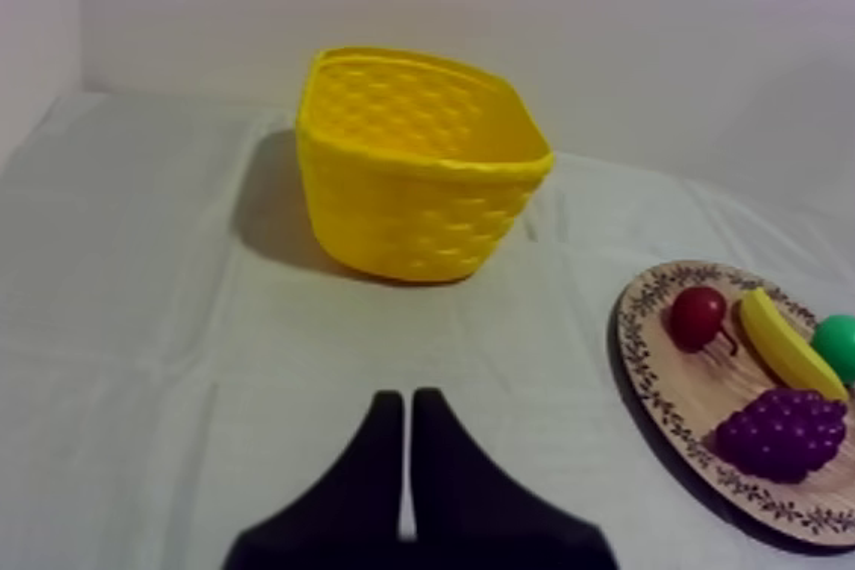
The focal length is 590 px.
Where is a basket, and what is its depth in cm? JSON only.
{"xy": [422, 169], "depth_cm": 37.2}
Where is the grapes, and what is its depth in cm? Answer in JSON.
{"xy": [781, 434], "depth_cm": 33.0}
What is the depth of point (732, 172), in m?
0.732
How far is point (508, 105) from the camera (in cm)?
52.3
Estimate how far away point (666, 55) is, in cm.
64.2
